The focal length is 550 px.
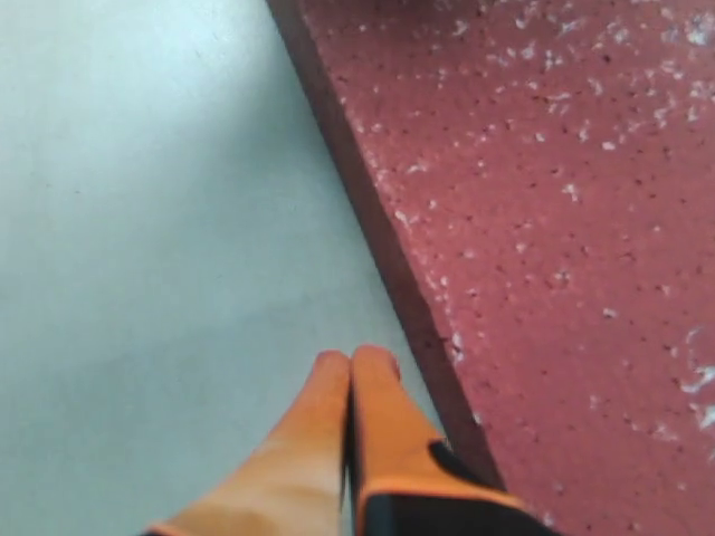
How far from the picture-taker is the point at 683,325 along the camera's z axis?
11.9 cm

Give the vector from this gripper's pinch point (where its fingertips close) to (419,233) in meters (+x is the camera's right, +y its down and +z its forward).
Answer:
(0.015, -0.034, 0.005)

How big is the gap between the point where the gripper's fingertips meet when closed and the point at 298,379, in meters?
0.04

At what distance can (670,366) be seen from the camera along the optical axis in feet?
0.38

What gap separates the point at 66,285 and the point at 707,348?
0.17 meters

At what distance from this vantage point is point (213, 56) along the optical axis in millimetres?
190

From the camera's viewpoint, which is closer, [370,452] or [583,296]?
[370,452]

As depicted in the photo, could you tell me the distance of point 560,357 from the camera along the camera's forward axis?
0.12 m

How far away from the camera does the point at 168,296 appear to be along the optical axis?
6.63 inches

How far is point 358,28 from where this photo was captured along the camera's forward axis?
0.14 m

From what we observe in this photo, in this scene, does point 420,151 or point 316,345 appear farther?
point 316,345

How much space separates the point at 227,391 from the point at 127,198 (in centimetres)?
7.0

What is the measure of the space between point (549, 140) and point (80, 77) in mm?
154

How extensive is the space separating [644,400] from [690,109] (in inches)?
2.77

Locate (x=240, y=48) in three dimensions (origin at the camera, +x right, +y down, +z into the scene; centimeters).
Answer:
(-4.0, -6.8, 19.1)

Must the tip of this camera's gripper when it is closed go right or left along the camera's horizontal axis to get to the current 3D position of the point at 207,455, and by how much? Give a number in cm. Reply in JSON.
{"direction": "left", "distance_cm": 4.1}

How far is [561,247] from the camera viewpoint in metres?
0.12

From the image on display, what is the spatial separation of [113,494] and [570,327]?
0.13 meters

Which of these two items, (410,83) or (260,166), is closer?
(410,83)

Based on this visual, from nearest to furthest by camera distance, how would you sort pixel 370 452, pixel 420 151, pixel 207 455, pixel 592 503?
pixel 370 452, pixel 592 503, pixel 420 151, pixel 207 455

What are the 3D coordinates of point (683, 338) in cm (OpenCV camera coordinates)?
(6.9, 2.0, 11.8)

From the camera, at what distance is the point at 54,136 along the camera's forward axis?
0.601ft

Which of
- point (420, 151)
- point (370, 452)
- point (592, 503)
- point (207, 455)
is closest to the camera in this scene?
point (370, 452)

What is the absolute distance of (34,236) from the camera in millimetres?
174

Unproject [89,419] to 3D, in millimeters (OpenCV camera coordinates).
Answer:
(-76, 50, 159)

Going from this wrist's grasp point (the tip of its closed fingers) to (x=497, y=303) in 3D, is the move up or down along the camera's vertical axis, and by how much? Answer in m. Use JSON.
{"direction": "up", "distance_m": 0.019}

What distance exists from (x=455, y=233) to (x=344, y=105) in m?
0.04
